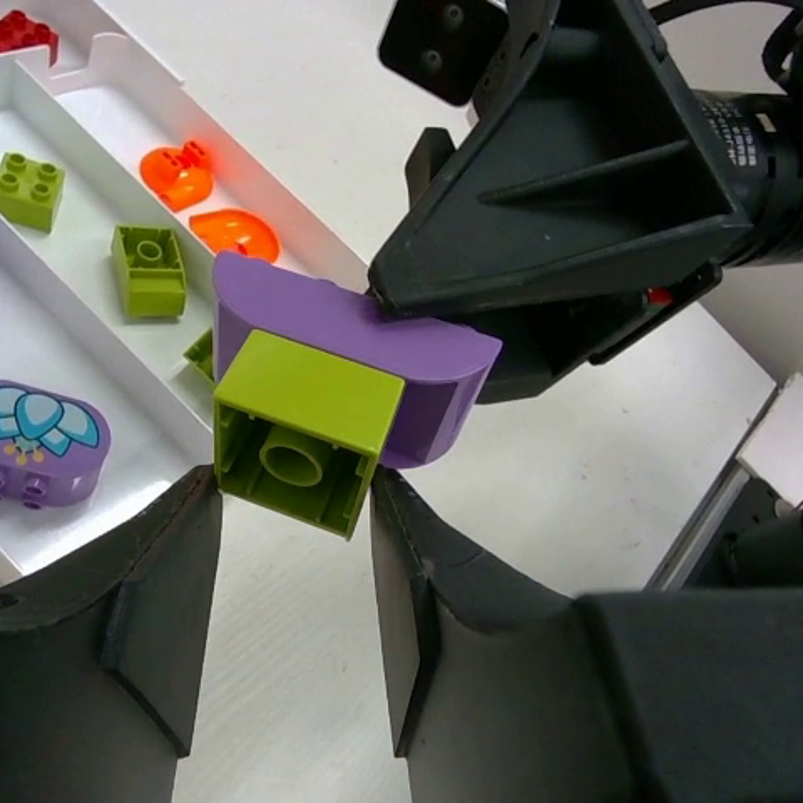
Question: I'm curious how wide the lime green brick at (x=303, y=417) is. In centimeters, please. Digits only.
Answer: 3.2

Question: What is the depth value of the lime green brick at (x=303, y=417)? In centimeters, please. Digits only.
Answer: 12.1

